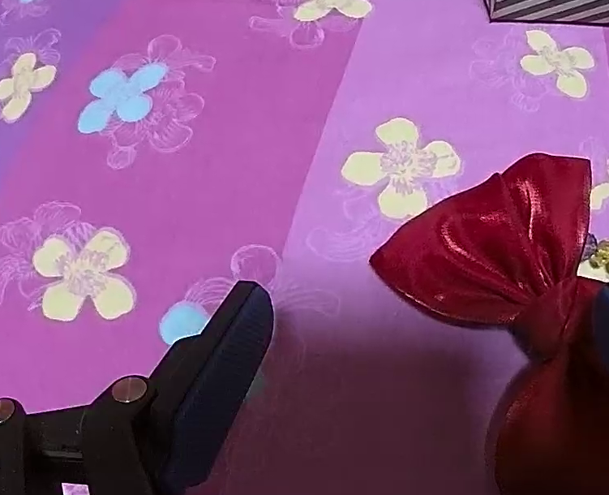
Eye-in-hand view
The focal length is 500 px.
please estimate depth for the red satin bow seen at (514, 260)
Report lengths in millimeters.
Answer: 126 millimeters
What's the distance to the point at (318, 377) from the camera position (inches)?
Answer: 5.7 inches
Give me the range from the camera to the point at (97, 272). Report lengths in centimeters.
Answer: 16.3 centimeters
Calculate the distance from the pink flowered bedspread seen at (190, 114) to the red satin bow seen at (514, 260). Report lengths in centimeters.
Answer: 13.0 centimeters
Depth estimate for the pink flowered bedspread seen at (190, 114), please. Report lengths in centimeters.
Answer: 18.6 centimeters
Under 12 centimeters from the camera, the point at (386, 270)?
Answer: no
